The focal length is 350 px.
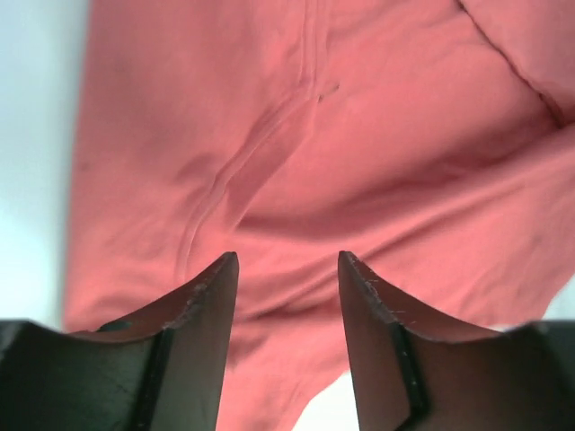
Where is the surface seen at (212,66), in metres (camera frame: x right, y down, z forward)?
(-0.042, -0.079, 0.196)

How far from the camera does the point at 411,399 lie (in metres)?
0.065

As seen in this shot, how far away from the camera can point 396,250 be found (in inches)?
10.99

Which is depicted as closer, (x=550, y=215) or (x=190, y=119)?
(x=190, y=119)

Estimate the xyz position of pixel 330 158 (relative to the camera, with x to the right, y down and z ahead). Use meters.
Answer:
(0.027, -0.034, 0.236)

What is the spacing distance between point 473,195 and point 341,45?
0.160m

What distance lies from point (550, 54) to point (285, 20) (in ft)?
0.662

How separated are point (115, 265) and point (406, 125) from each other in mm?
212

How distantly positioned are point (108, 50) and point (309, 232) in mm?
159

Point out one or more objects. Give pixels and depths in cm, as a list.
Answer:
- salmon-red t-shirt (359, 135): 23.6 cm

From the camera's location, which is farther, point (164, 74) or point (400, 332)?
point (164, 74)

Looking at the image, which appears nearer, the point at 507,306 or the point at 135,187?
the point at 135,187

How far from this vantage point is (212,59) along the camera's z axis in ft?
0.639

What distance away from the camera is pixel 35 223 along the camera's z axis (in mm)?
203

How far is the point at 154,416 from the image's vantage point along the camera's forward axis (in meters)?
0.066

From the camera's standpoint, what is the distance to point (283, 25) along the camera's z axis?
19.8cm

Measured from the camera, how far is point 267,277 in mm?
251

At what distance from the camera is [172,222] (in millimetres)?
220
